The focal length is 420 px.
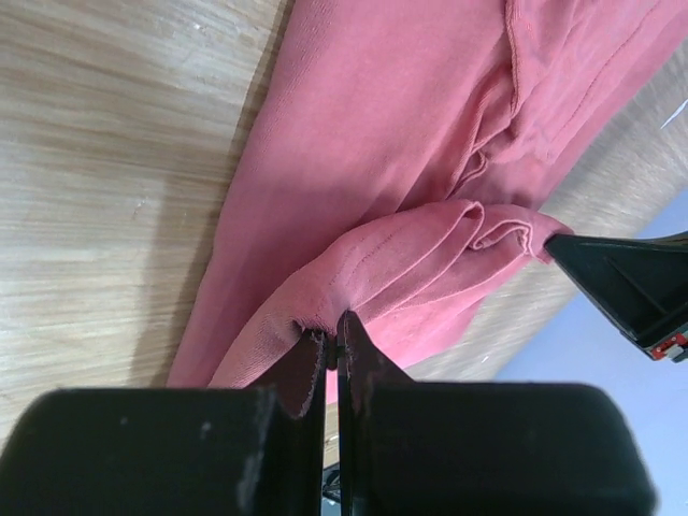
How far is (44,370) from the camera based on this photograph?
0.15 meters

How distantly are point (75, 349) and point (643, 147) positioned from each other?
1.431 feet

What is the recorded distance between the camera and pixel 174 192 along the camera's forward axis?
0.442 ft

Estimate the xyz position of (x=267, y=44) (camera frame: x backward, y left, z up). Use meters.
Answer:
(-0.118, 0.022, 0.061)

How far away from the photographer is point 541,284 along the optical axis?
0.49 metres

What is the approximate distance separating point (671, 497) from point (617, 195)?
50.0cm

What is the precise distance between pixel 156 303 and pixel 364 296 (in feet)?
0.27

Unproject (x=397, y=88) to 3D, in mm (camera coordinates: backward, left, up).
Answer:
(-147, -18, 60)

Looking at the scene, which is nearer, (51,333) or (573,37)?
(51,333)

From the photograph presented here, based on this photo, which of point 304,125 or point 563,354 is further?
point 563,354

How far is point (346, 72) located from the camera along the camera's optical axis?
133 millimetres

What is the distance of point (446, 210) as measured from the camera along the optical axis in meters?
0.19

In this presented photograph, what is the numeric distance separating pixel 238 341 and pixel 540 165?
19.7 cm

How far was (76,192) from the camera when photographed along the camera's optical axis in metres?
0.12

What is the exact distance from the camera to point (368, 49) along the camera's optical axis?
132 mm

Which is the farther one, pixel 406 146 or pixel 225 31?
pixel 406 146

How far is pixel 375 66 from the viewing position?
137 mm

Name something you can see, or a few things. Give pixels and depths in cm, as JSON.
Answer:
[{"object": "pink t-shirt", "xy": [375, 160], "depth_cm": 16.6}]
